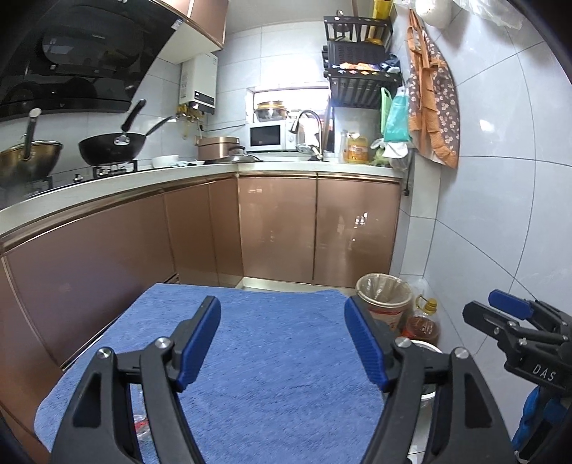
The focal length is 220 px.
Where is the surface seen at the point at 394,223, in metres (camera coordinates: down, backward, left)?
(-0.091, -1.086, -0.605)

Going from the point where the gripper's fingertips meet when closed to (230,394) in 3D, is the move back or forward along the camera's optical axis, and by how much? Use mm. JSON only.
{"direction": "forward", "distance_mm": 154}

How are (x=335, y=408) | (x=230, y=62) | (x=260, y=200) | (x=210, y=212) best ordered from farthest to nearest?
(x=230, y=62)
(x=260, y=200)
(x=210, y=212)
(x=335, y=408)

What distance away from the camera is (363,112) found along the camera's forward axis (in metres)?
1.386

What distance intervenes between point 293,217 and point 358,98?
0.952 m

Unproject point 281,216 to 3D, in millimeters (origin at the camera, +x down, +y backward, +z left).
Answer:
(-131, -1221, 14)

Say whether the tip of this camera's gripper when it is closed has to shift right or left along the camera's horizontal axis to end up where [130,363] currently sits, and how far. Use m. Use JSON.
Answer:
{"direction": "left", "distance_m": 0.061}

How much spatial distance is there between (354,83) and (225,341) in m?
1.315

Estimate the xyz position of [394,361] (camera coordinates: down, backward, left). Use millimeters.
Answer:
(46, -67, -42)

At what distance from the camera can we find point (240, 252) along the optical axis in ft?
4.414

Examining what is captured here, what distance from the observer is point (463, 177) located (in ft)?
1.932

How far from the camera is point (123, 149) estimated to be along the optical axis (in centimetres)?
60.6

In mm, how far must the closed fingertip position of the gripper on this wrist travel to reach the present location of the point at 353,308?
45

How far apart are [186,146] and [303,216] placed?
1.083 metres

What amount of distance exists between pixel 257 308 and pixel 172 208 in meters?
0.475

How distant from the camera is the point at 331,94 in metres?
1.193

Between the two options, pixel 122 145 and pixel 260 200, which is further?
pixel 260 200

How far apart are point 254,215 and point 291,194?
25.0cm

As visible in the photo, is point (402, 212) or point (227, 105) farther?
point (227, 105)

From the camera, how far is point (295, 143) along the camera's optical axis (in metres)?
1.534

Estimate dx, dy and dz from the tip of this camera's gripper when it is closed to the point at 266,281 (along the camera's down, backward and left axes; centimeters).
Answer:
(23.0, -126.1, 11.0)

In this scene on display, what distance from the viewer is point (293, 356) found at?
371 millimetres

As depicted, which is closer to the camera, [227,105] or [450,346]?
[450,346]

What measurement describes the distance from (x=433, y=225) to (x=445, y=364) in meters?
1.041

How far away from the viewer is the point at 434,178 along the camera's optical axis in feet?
2.607

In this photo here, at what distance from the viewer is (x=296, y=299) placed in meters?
0.548

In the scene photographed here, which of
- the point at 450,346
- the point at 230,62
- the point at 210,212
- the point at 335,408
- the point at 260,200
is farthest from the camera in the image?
the point at 230,62
